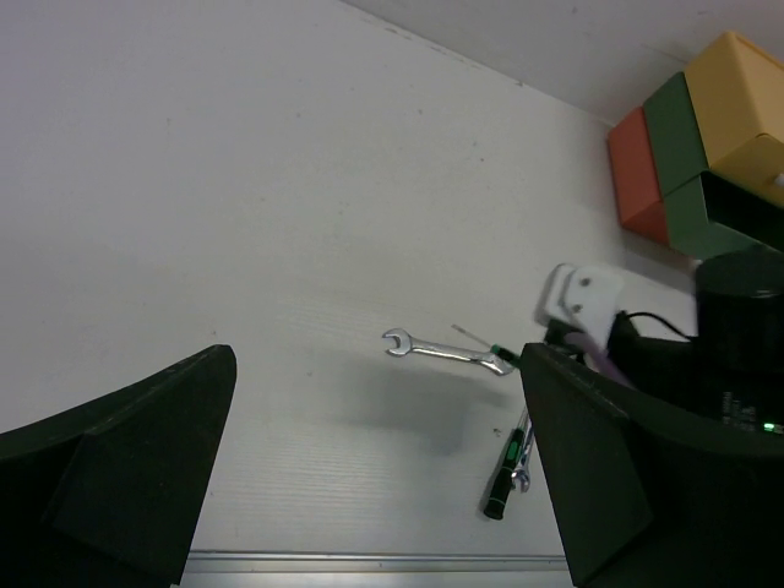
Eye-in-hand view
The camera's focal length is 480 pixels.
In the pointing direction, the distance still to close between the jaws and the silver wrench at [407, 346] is 19 centimeters.
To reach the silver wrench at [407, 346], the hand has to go right.
